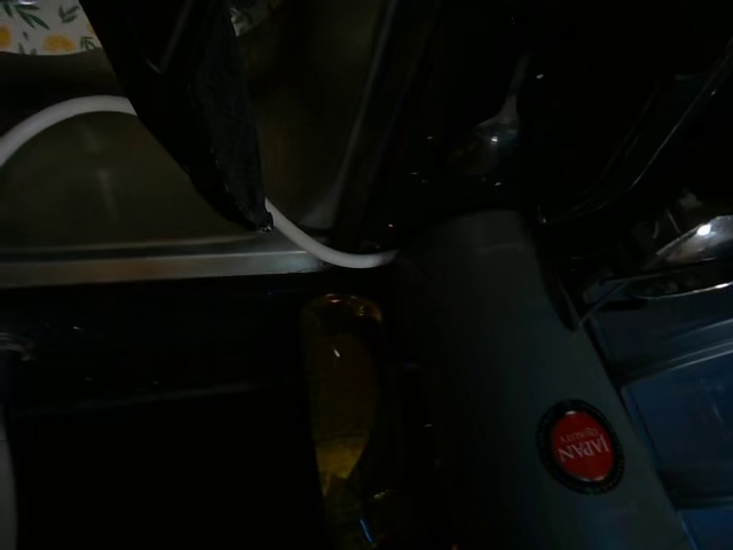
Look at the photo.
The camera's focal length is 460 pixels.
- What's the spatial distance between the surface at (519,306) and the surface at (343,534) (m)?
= 0.202
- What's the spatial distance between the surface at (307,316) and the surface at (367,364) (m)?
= 0.063
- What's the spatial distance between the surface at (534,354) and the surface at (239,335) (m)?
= 0.248
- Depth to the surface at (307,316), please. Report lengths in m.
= 0.371
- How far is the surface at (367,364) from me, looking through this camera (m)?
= 0.374
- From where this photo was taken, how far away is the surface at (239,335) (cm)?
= 39.6
